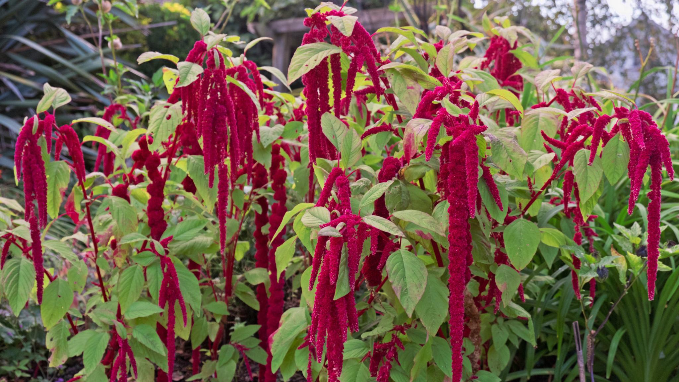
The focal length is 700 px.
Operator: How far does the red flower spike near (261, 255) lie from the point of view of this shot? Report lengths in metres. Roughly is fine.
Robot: 1.6 m
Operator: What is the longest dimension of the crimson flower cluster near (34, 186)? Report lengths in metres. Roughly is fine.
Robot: 0.3 m
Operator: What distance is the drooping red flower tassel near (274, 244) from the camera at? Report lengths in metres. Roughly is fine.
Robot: 1.5 m
